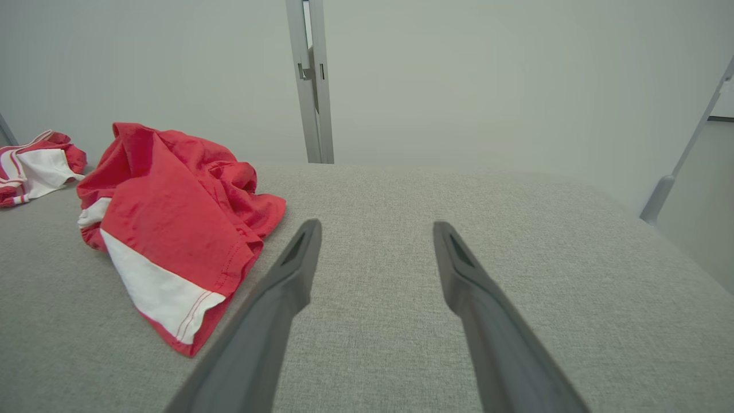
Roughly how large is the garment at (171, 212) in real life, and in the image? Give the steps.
Actual size ≈ 16.5 cm
Opposite edges: (126, 287), (214, 143)
Apparent size = √((214 − 126)² + (287 − 143)²) = 169 px
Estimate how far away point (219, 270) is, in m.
0.235
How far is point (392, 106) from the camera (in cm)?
72.2
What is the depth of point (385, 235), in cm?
30.4
